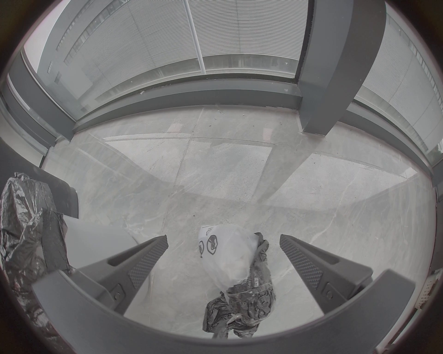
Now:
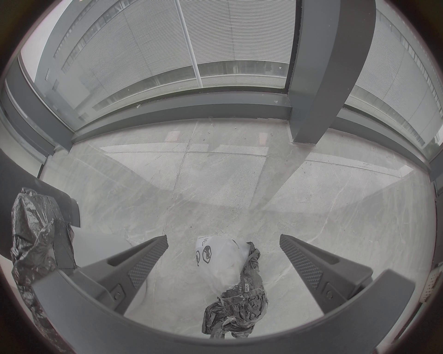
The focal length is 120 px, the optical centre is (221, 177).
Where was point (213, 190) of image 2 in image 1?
[219, 177]
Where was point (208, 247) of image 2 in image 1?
[214, 237]
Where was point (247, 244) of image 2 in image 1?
[255, 235]
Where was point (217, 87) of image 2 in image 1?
[225, 74]
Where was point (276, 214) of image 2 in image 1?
[285, 204]
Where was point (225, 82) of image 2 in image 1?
[233, 69]
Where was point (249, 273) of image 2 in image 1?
[258, 266]
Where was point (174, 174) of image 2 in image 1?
[177, 160]
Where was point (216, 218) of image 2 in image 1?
[221, 206]
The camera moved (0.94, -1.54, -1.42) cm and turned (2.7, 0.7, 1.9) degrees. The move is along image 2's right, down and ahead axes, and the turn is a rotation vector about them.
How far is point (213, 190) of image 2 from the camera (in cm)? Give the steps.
Same point in image 1: (219, 177)
Lens distortion: small
Corrected for the turn = (219, 177) rotated by (-2.7, -0.7, -1.9) degrees = (218, 183)
Parallax in y = 183 - 190 = -7 px, too small to triangulate
Estimated depth ≈ 24.1 cm
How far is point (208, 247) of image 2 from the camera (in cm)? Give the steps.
Same point in image 1: (214, 237)
Lens distortion: too large to triangulate
Estimated depth ≈ 14.6 cm
